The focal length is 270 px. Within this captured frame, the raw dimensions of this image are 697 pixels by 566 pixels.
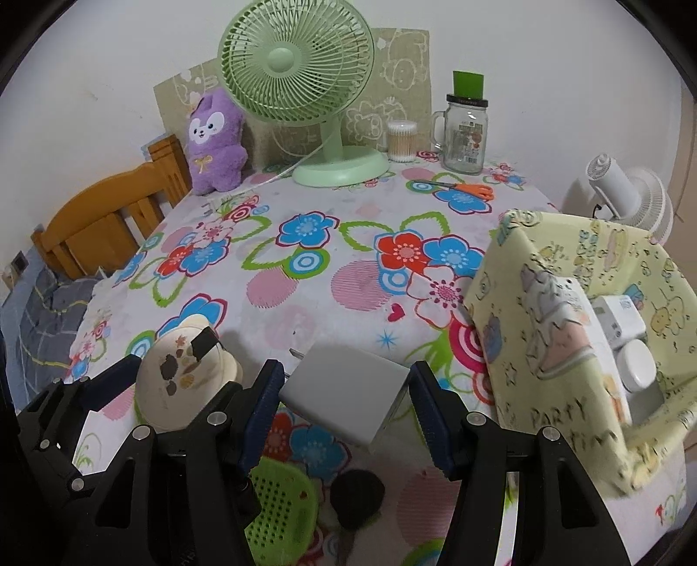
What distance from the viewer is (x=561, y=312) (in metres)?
0.083

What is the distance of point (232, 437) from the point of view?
0.223 feet

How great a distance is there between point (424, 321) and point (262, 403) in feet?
0.493

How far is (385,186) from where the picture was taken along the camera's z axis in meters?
0.372

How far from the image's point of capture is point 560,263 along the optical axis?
0.476 feet

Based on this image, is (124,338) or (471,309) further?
(124,338)

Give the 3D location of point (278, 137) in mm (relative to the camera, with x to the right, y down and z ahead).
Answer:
(-144, -338, 479)

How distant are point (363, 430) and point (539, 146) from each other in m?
0.717

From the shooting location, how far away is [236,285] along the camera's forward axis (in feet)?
0.849

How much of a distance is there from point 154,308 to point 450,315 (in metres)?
0.306

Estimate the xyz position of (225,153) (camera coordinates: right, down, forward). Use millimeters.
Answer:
(-222, -267, 406)

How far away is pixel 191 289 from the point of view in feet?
0.865

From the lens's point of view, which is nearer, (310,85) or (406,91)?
(310,85)

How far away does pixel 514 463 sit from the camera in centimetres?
5.7

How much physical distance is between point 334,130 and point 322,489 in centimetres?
45.7

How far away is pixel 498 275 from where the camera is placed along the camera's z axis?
0.141 meters

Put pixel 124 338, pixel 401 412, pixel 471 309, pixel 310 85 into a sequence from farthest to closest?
pixel 310 85, pixel 124 338, pixel 471 309, pixel 401 412
